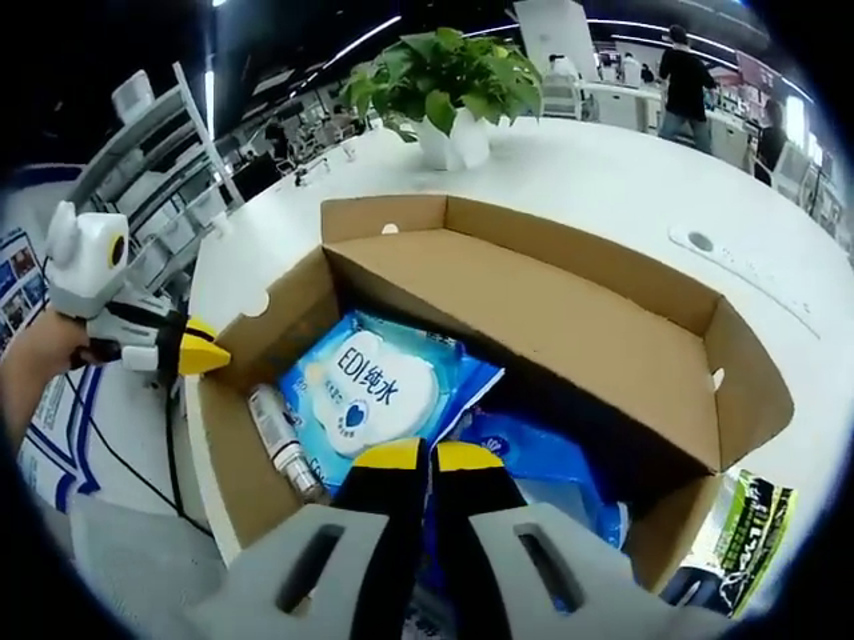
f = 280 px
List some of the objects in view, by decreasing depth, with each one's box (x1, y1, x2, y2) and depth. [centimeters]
- white chair: [542, 73, 583, 120]; 200.5 cm
- white bottle: [248, 385, 324, 501]; 20.0 cm
- blue plastic package: [279, 312, 503, 493]; 15.2 cm
- blue plastic package: [460, 411, 627, 548]; 9.9 cm
- cardboard box: [199, 196, 793, 591]; 9.1 cm

